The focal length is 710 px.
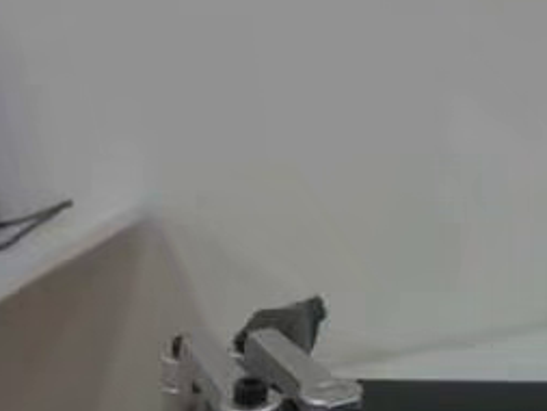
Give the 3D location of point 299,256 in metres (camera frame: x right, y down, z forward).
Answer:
(0.028, 0.049, 0.721)

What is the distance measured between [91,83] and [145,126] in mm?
67

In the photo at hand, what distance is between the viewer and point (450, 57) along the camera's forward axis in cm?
63.2

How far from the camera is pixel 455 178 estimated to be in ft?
2.16

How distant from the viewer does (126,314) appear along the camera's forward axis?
79.0 cm

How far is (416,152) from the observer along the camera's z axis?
2.174ft

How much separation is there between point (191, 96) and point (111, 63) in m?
0.08

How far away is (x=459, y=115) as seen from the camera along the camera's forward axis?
64.2 centimetres

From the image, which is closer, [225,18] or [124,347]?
[225,18]

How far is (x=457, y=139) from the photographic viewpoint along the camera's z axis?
0.65 m

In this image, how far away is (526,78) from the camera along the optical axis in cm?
61.6

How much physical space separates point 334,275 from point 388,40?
23.6 cm

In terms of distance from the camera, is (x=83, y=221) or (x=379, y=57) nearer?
(x=379, y=57)

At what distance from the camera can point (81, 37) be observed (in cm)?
73.2

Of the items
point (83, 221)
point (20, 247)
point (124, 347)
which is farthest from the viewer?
point (124, 347)

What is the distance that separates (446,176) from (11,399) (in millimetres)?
522

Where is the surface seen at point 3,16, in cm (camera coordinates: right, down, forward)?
(-25.6, -18.5, 74.9)

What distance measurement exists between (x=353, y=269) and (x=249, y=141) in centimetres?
16.0

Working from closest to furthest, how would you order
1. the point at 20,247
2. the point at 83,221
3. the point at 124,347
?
the point at 20,247, the point at 83,221, the point at 124,347

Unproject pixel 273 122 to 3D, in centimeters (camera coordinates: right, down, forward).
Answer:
(0.2, -8.0, 69.6)

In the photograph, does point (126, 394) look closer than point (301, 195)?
No

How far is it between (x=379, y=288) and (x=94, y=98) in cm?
33.5

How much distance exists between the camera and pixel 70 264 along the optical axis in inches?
31.07
